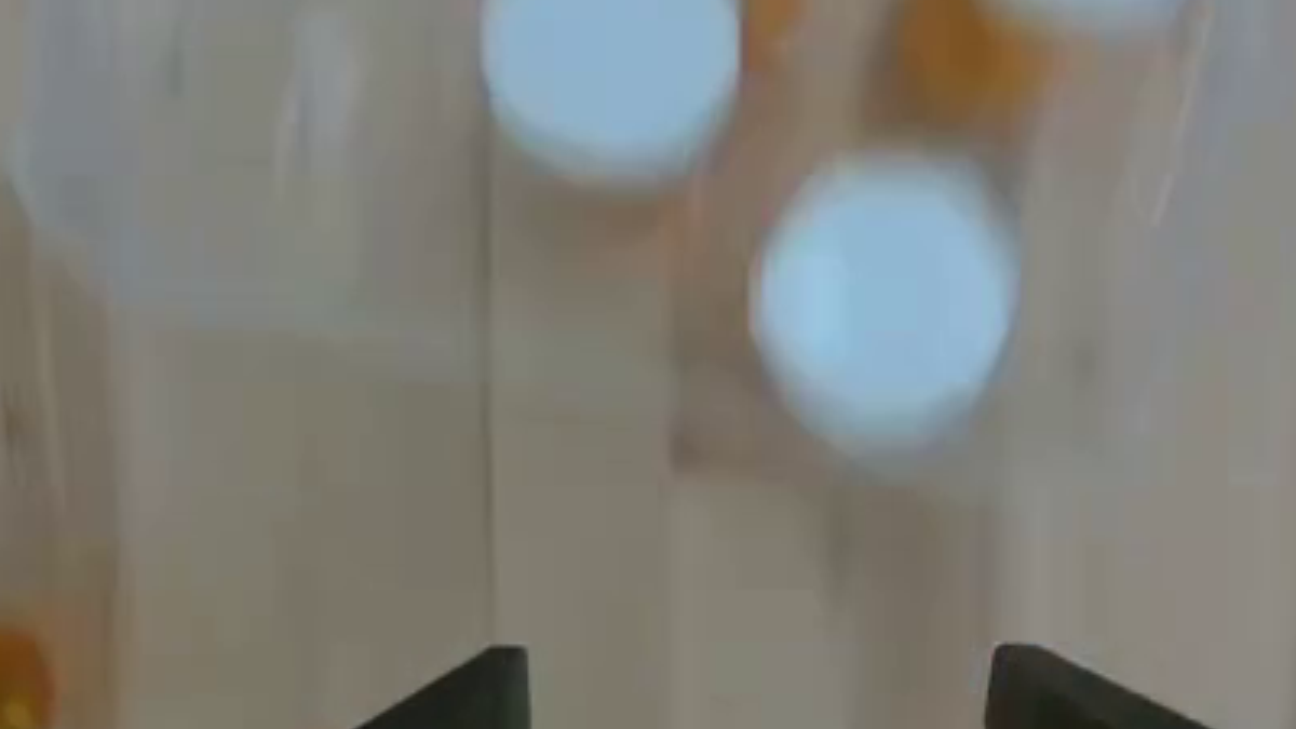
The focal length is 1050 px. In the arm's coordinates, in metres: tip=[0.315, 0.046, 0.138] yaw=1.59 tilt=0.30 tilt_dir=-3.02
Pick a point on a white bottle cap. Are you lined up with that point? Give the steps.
White bottle cap: at (886, 302)
Going straight down, the gripper lands at: (725, 544)
Error right in the picture ≈ 0.026 m
Error up in the picture ≈ 0.050 m
Picture right, in the arm's axes = (cos(yaw), sin(yaw)) = (cos(1.59), sin(1.59)) = (-0.019, 1.000)
Picture up, in the arm's axes = (-sin(yaw), cos(yaw)) = (-1.000, -0.019)
Move = error right · picture right + error up · picture up = 0.026 · (-0.019, 1.000) + 0.050 · (-1.000, -0.019) = (-0.050, 0.025) m
Target = tip + move = (0.315, 0.046) + (-0.050, 0.025) = (0.265, 0.071) m
Distance to move = √((-0.050)² + 0.025²) = 0.056 m
Lined up (within 0.02 m)? 0.056 ≥ 0.02, so no
